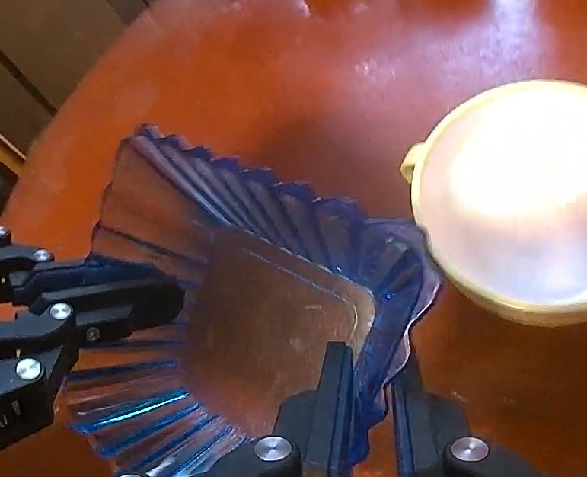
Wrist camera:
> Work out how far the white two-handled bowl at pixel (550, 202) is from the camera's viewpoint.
Somewhere near 17.9 cm.
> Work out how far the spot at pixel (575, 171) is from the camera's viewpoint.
Somewhere near 17.1 cm.
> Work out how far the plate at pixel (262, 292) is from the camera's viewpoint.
Somewhere near 16.4 cm.
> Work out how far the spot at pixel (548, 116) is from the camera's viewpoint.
Somewhere near 18.1 cm.
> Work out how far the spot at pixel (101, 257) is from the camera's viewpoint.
Somewhere near 16.1 cm.
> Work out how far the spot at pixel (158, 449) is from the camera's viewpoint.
Somewhere near 15.4 cm.
